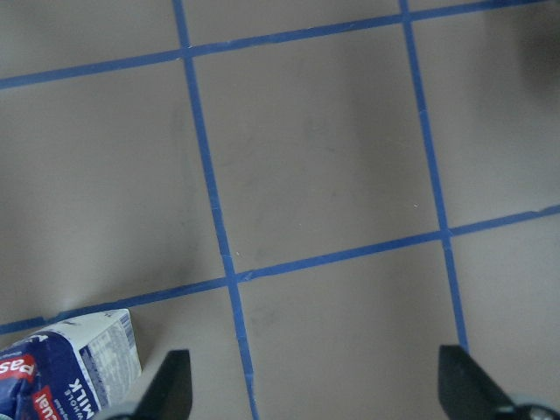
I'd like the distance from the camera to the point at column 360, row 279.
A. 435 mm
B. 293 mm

A

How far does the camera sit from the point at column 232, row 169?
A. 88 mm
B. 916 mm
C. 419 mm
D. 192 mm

C

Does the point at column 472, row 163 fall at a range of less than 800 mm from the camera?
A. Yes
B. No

A

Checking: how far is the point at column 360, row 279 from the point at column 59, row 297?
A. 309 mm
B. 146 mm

A

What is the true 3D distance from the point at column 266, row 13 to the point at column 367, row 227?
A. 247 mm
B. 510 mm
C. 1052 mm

A

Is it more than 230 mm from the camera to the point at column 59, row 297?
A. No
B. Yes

B

